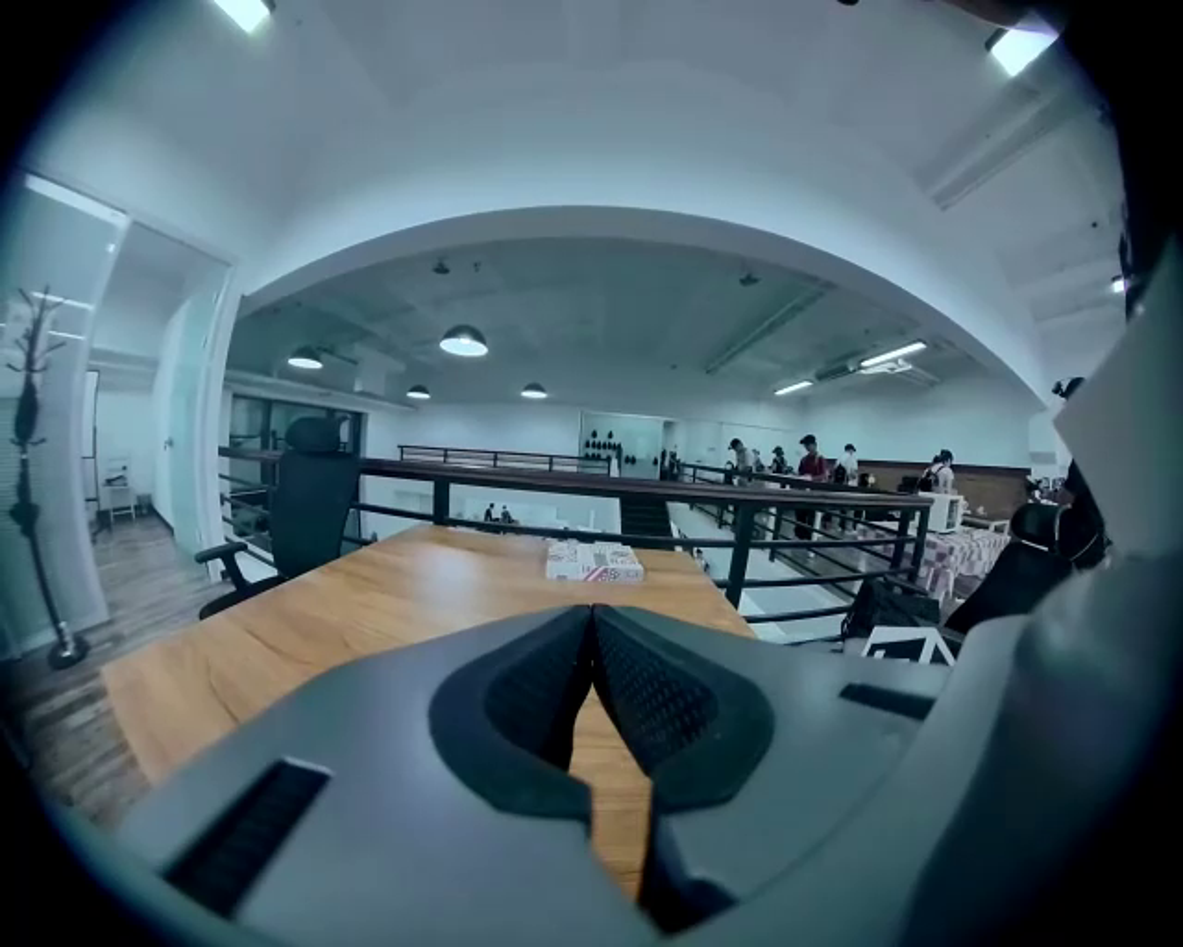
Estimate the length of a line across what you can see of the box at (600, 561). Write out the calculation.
Physical span: about 25.6 cm
Endpoints: (546, 561), (638, 561)
Apparent span = 638 - 546 = 92 px
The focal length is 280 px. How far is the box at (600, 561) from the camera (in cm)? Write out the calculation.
Distance from the camera = focal length * physical span / apparent span = 280 * 25.6 / 92 = 77.9 cm
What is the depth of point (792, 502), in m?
1.078
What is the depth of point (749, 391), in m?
6.031
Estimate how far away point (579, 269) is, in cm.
341.5
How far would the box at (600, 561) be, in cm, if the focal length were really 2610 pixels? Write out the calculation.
Distance from the camera = focal length * physical span / apparent span = 2610 * 25.6 / 92 = 726.3 cm
